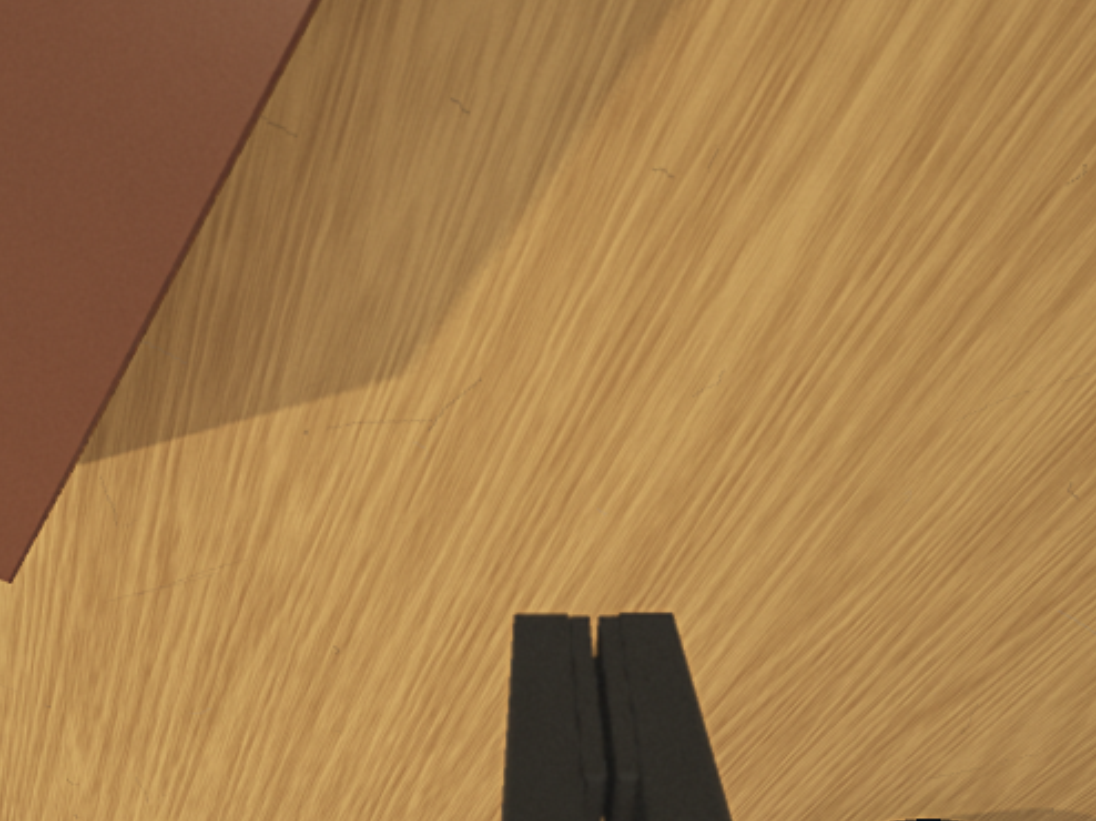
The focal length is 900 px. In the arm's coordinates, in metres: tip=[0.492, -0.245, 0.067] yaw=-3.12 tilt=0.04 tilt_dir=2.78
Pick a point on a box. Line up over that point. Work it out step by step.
Box: pixel (3, 211)
Going straight down, the gripper lands at: (532, 282)
Error right in the picture: about -0.085 m
Error up in the picture: about 0.035 m
Picture right, in the arm's axes = (cos(yaw), sin(yaw)) = (cos(-3.12), sin(-3.12)) = (-1.000, -0.022)
Picture up, in the arm's axes = (-sin(yaw), cos(yaw)) = (0.022, -1.000)
Move = error right * picture right + error up * picture up = -0.085 * (-1.000, -0.022) + 0.035 * (0.022, -1.000) = (0.086, -0.033) m
New position = tip + move = (0.492, -0.245) + (0.086, -0.033) = (0.578, -0.278) m
Length of the move = sqrt(0.086^2 + (-0.033)^2) = 0.092 m
Already lined up (within 0.02 m)? 0.092 >= 0.02, so no
